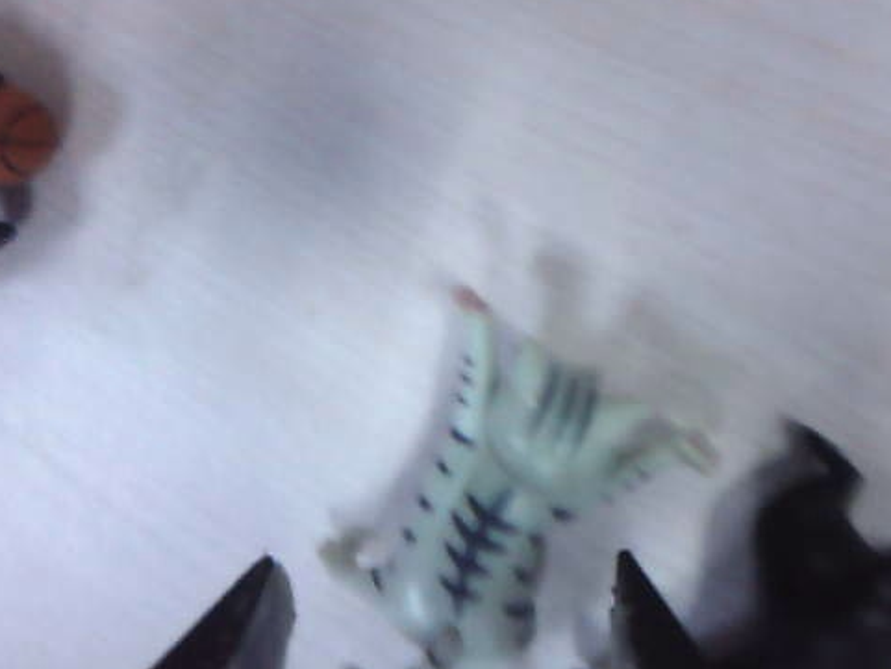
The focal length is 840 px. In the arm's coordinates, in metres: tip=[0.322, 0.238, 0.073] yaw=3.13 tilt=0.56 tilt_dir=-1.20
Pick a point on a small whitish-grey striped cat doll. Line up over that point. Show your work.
Small whitish-grey striped cat doll: pixel (536, 445)
Spot straight below the gripper: (527, 475)
Offset right in the image ~ 0.002 m
Offset up in the image ~ 0.005 m
Image right, in the arm's axes = (cos(yaw), sin(yaw)) = (cos(3.13), sin(3.13)) = (-1.000, 0.012)
Image up, in the arm's axes = (-sin(yaw), cos(yaw)) = (-0.012, -1.000)
Move = offset right * image right + offset up * image up = 0.002 * (-1.000, 0.012) + 0.005 * (-0.012, -1.000) = (-0.002, -0.005) m
Target = tip + move = (0.322, 0.238) + (-0.002, -0.005) = (0.320, 0.233) m
Distance to move = sqrt((-0.002)**2 + (-0.005)**2) = 0.005 m
Lined up before moving (within 0.02 m)? 0.005 < 0.02, so yes
